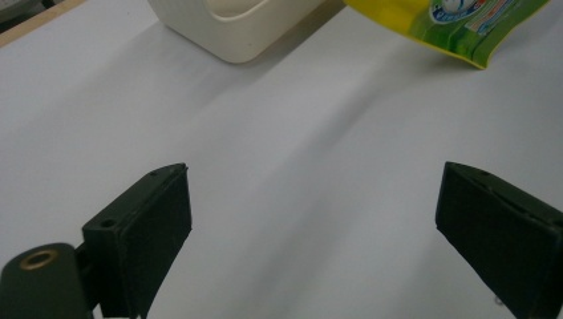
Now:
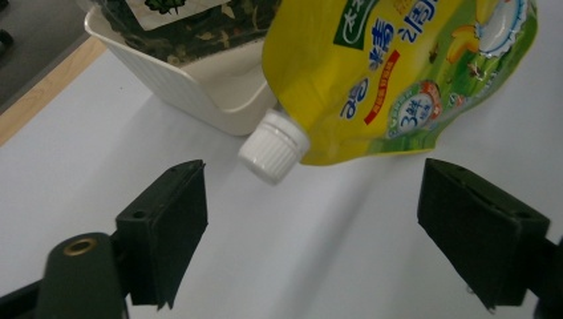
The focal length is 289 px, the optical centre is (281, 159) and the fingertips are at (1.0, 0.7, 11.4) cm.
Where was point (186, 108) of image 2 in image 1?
[185, 30]
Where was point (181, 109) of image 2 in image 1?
[182, 35]
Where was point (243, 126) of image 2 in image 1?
[242, 47]
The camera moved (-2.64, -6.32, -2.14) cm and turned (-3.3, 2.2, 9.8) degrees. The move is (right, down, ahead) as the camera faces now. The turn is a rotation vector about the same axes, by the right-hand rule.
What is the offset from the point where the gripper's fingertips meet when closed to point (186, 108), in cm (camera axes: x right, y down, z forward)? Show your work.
Match in image 1: (185, 30)
Lens distortion: small
Corrected for the turn = (185, 30) rotated by (3.3, -2.2, -9.8) degrees = (147, 28)
Parallax in y = 28 − 108 = -80 px
Pixels from centre = 28 − 159 = -131 px
Depth = (focal length × move down − pixels from centre × move ahead) / parallax = (289 × (-6.32) − (-131) × (-2.14)) / (-80) = (-1826.48 − 280.34) / (-80) = -2106.82 / (-80) = 26.3 cm
Right of the camera = (x − centre x) × depth / focal length = (186 − 281) × 26.3 / 289 = -8.6 cm
Down from the camera = (y − centre y) × depth / focal length = (108 − 159) × 26.3 / 289 = -4.6 cm
Offset = (right, down, depth) − fingertips = (-8.6, -4.6, 26.3) − (1.0, 0.7, 11.4) = (-9.6, -5.3, 14.9) cm
Between the fingers? no
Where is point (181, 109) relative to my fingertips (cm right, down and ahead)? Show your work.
Match in image 1: (182, 35)
Lens distortion: small
Corrected for the turn = (182, 35) rotated by (3.3, -2.2, -9.8) degrees = (145, 33)
Parallax in y = 33 − 109 = -76 px
Pixels from centre = 33 − 159 = -126 px
Depth = (focal length × move down − pixels from centre × move ahead) / parallax = (289 × (-6.32) − (-126) × (-2.14)) / (-76) = (-1826.48 − 269.64) / (-76) = -2096.12 / (-76) = 27.6 cm
Right of the camera = (x − centre x) × depth / focal length = (181 − 281) × 27.6 / 289 = -9.6 cm
Down from the camera = (y − centre y) × depth / focal length = (109 − 159) × 27.6 / 289 = -4.8 cm
Offset = (right, down, depth) − fingertips = (-9.6, -4.8, 27.6) − (1.0, 0.7, 11.4) = (-10.6, -5.5, 16.2) cm
Between the fingers? no
